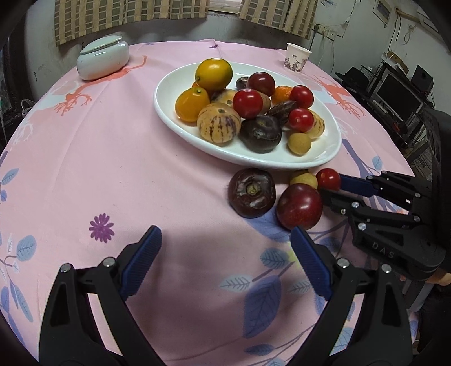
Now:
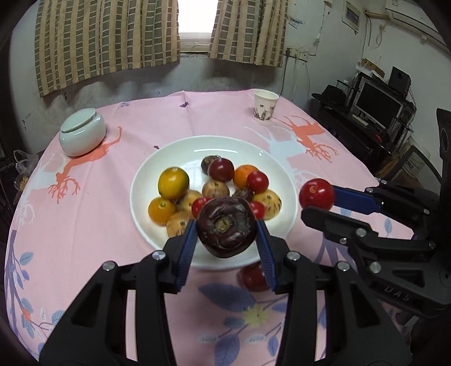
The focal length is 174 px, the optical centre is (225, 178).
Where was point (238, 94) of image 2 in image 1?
[267, 49]
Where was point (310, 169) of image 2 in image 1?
[341, 117]
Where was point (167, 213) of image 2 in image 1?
[202, 102]
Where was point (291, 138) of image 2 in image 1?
[322, 90]
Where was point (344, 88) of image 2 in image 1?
[367, 74]
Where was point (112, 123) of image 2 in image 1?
[136, 54]
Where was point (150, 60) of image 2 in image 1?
[178, 13]
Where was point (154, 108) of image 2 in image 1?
[181, 47]
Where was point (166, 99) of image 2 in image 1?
[194, 42]
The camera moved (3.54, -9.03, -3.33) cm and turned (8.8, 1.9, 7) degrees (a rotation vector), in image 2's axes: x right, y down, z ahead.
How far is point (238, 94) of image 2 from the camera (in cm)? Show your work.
Match in image 1: (267, 49)
Lens distortion: too large to triangulate
Estimated depth ≈ 60.9 cm
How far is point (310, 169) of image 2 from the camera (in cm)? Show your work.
Match in image 1: (341, 117)
Lens distortion: too large to triangulate
Estimated depth ≈ 34.9 cm
